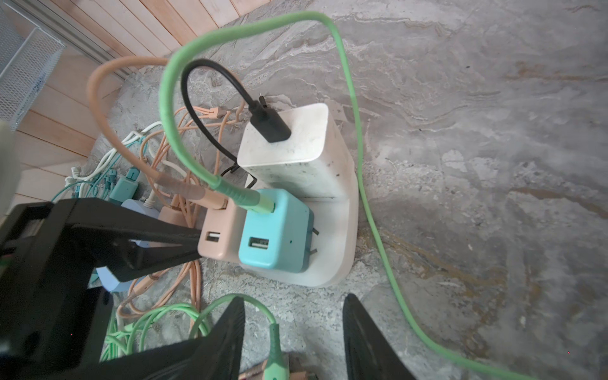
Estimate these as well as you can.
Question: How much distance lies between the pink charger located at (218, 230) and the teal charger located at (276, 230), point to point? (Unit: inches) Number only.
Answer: 1.5

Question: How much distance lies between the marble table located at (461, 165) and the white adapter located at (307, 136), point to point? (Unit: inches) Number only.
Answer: 4.5

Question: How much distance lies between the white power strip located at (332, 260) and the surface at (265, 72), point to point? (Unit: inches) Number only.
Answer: 9.9

